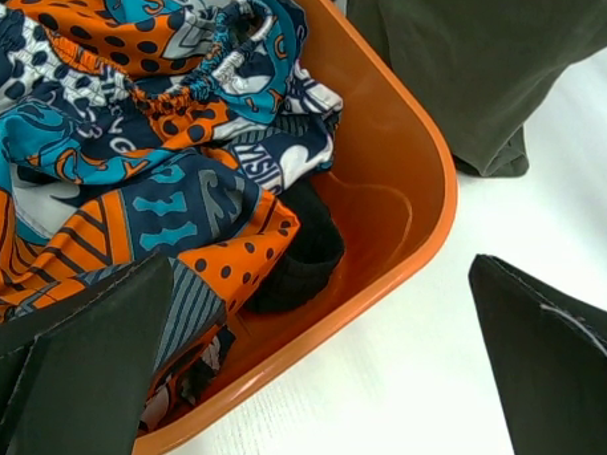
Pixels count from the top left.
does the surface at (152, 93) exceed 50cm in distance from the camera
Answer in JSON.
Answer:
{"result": false}
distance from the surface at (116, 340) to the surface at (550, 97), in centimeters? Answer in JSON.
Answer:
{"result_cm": 62.5}
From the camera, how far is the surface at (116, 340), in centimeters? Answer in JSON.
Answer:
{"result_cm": 11.3}
